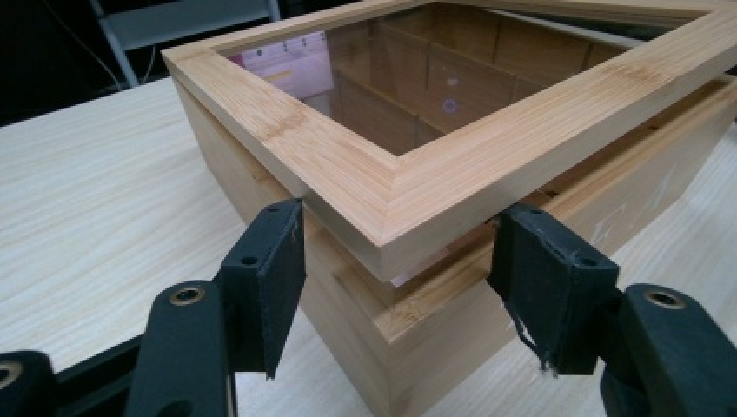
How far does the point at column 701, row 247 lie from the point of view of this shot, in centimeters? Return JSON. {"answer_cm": 20.4}
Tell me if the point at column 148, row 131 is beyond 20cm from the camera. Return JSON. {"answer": true}
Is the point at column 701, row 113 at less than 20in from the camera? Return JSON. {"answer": true}
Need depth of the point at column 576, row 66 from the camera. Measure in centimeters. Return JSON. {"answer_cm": 24.6}
